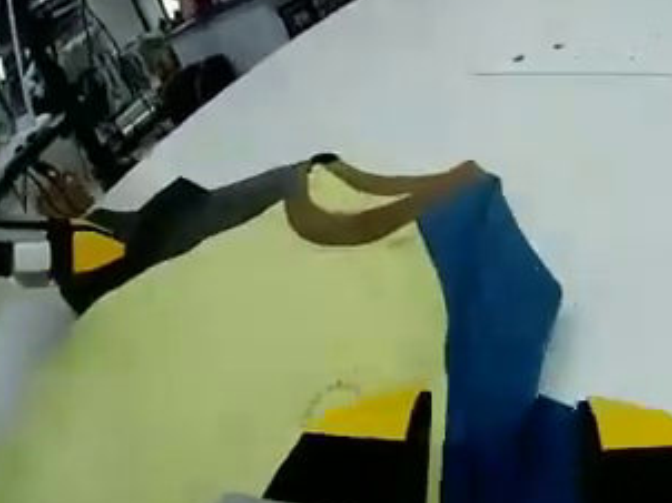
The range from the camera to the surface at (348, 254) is 24 cm.
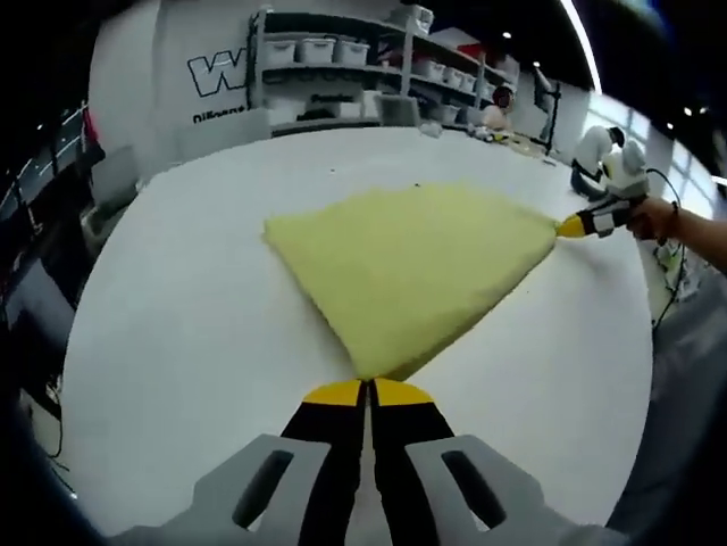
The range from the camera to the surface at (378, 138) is 75 cm.
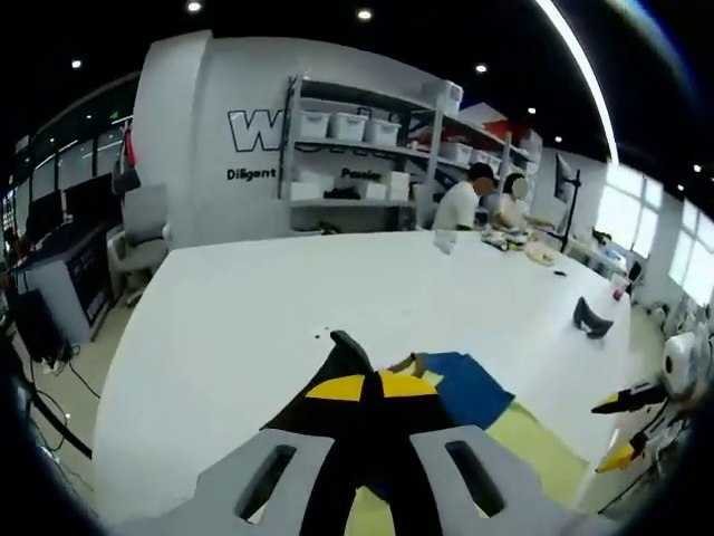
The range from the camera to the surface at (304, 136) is 170 cm.
